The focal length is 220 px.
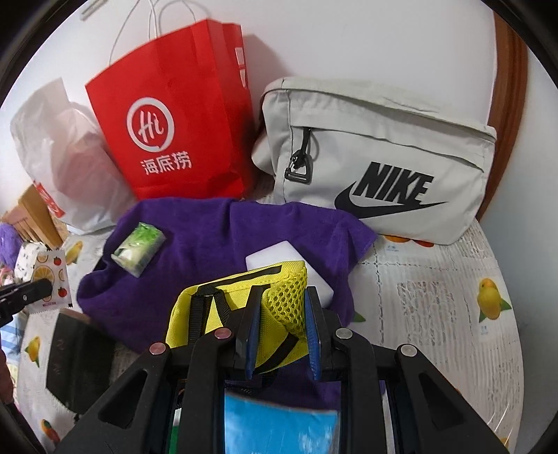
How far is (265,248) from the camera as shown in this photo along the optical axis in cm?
24.3

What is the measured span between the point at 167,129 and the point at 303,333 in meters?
0.281

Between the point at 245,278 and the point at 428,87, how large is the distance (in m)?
0.413

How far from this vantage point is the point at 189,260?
0.256 metres

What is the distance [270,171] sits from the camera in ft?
0.947

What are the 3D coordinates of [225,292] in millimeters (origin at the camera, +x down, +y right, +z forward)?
(37, -39, 138)

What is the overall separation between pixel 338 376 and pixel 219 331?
47mm

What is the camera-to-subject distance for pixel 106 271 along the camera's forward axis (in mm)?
224

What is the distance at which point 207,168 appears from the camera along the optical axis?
0.274m

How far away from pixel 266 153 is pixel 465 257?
323mm

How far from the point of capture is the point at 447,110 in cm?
17.9

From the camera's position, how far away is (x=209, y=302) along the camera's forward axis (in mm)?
140

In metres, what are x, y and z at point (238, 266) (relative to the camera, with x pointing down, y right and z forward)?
(0.034, -0.051, 0.242)

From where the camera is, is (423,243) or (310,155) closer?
(310,155)

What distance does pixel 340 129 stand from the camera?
203 mm

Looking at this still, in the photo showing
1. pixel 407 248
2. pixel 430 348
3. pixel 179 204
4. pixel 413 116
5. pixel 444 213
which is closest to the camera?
pixel 430 348

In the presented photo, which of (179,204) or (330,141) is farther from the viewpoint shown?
(179,204)
